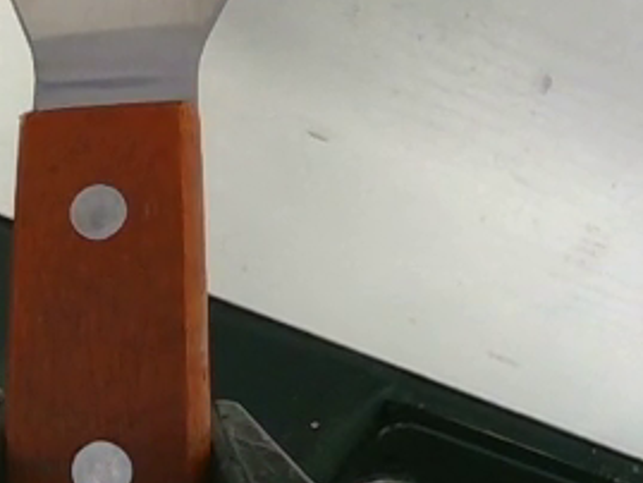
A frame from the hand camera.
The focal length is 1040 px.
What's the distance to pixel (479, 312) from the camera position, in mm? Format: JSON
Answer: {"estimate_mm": 314}
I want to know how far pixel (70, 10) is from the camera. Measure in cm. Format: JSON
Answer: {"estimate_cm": 14}
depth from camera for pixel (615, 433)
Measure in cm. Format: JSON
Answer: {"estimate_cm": 35}
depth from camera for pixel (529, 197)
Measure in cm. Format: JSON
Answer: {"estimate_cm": 30}
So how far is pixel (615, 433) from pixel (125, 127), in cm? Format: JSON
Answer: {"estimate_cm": 26}
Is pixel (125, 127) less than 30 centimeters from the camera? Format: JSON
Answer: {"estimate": true}
